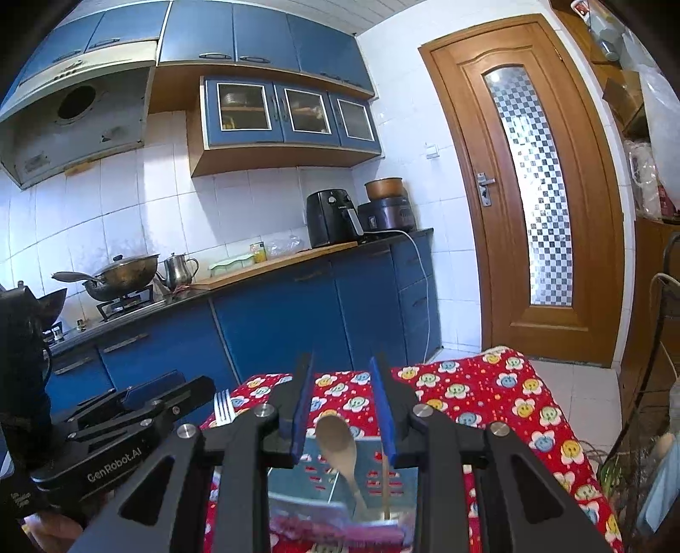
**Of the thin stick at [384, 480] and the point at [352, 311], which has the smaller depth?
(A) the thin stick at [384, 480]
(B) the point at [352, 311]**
A

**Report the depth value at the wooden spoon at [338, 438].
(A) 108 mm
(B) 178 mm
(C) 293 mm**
B

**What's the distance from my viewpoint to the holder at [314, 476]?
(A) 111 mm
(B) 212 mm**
B

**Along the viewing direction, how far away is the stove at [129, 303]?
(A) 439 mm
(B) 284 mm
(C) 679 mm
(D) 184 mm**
C

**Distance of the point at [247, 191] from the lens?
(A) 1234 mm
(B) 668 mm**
A

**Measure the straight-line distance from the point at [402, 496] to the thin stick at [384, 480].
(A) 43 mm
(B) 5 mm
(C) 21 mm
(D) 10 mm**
A

